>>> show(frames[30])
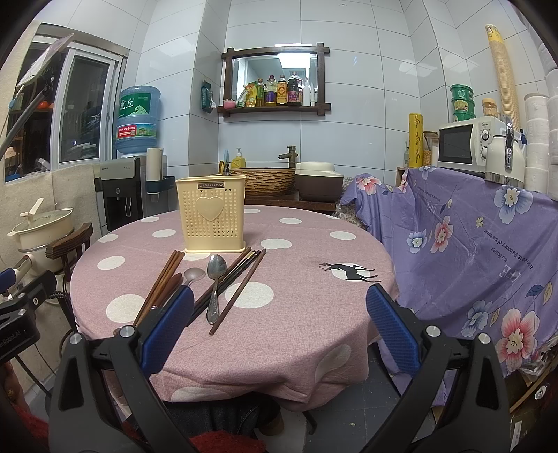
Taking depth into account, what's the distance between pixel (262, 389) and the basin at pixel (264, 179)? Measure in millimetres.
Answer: 954
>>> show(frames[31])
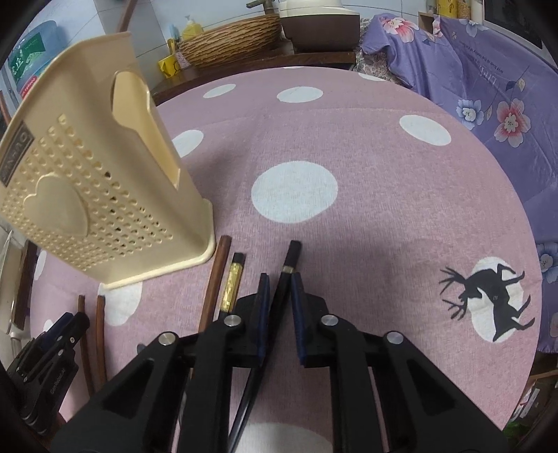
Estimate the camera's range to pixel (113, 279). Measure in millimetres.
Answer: 145
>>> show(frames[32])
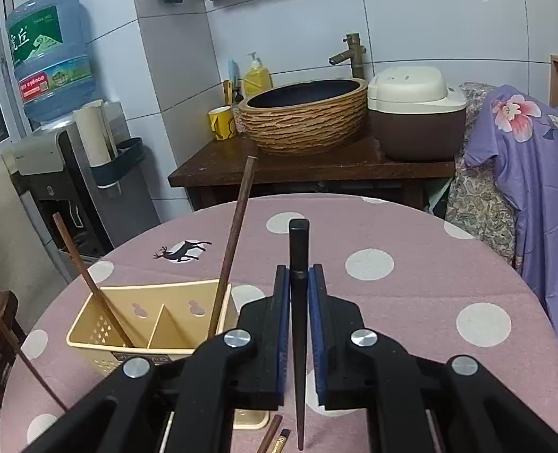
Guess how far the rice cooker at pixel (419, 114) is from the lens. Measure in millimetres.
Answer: 599
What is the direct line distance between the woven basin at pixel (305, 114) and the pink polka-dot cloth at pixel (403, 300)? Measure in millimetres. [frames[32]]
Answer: 518
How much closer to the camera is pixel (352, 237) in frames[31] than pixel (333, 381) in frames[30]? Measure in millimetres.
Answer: 102
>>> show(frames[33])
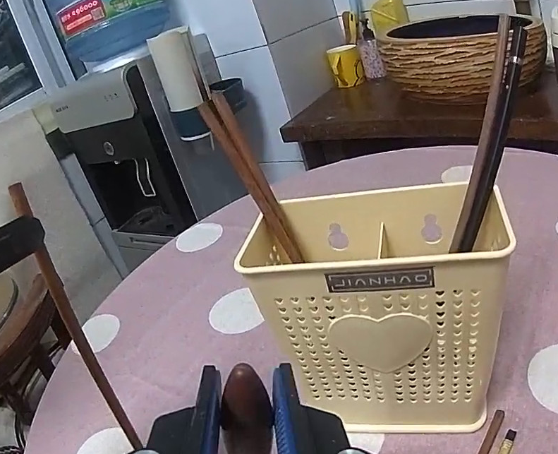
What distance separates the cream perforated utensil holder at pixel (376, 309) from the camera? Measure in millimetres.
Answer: 215
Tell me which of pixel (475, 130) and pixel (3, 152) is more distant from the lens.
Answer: pixel (3, 152)
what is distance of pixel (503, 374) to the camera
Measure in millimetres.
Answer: 284
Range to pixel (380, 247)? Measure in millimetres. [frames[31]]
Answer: 132
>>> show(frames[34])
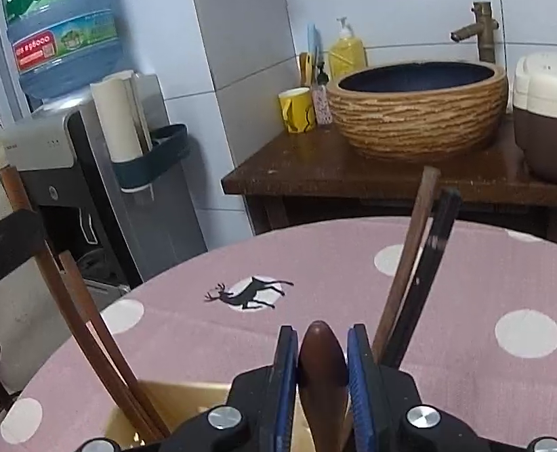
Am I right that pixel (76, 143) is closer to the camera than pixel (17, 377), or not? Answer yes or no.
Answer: Yes
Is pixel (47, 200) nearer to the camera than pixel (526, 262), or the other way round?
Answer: pixel (526, 262)
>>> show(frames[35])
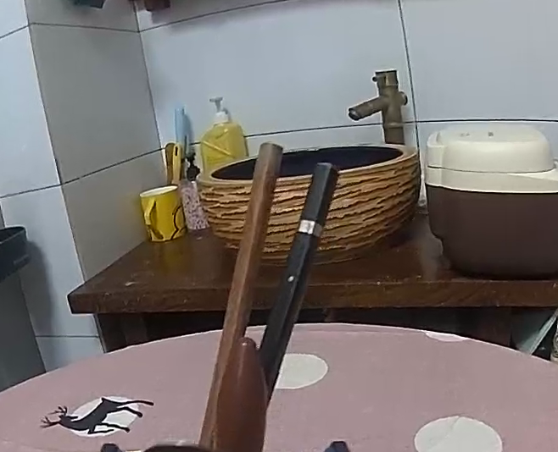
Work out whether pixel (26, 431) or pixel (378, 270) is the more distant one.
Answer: pixel (378, 270)
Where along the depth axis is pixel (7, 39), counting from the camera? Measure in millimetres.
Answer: 803
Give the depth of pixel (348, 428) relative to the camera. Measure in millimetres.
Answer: 402
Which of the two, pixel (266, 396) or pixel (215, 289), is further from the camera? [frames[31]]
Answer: pixel (215, 289)
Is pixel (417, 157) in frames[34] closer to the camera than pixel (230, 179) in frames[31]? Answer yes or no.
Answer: No
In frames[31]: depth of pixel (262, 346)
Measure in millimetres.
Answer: 71
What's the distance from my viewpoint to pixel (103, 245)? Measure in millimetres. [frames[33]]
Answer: 1153
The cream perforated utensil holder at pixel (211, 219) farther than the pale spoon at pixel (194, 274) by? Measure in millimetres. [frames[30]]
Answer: 79
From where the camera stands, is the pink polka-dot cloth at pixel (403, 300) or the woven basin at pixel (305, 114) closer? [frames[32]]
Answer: pink polka-dot cloth
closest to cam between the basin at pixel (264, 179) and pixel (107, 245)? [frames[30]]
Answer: pixel (107, 245)
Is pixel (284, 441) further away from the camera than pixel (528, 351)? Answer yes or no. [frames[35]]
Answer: No
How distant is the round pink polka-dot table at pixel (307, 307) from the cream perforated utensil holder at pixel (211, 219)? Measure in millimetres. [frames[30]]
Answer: 256
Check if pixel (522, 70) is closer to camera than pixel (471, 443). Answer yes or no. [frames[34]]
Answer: No
